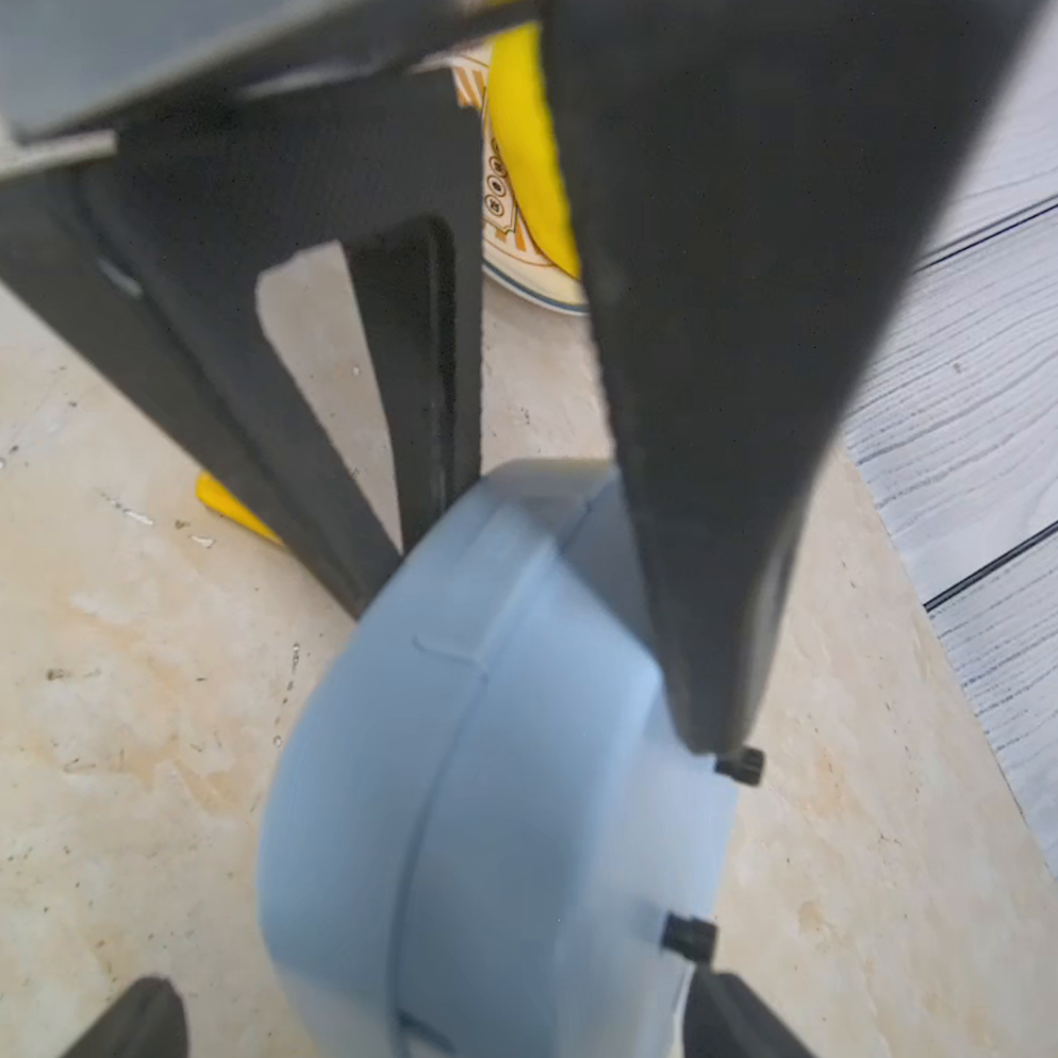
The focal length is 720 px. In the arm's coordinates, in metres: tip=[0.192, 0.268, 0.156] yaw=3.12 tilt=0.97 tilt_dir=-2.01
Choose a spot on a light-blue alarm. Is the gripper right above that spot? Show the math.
Light-blue alarm: at (481, 840)
Going straight down, the gripper lands at: (188, 934)
Error right in the image: about -0.011 m, ignoring height (the point only appears right of the landing spot because of the viewpoint)
Error up in the image: about 0.016 m
Image right, in the arm's axes = (cos(yaw), sin(yaw)) = (cos(3.12), sin(3.12)) = (-1.000, 0.022)
Image up, in the arm's axes = (-sin(yaw), cos(yaw)) = (-0.022, -1.000)
Move = error right * image right + error up * image up = -0.011 * (-1.000, 0.022) + 0.016 * (-0.022, -1.000) = (0.011, -0.016) m
Goal = tip + move = (0.192, 0.268) + (0.011, -0.016) = (0.203, 0.252) m
Length of the move = sqrt(0.011^2 + (-0.016)^2) = 0.019 m
Lined up (within 0.02 m)? 0.019 < 0.02, so yes
